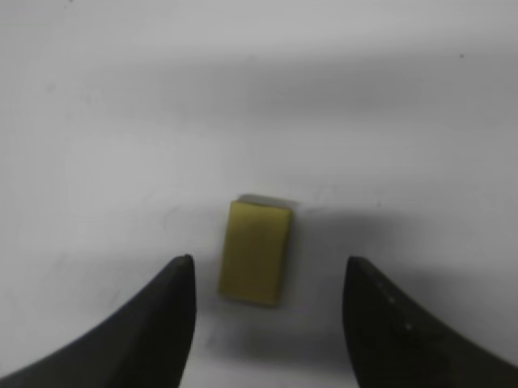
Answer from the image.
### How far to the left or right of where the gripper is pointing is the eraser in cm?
left by 0.4

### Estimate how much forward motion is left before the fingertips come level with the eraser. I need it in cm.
1.5

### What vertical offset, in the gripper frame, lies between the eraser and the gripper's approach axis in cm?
up by 0.2

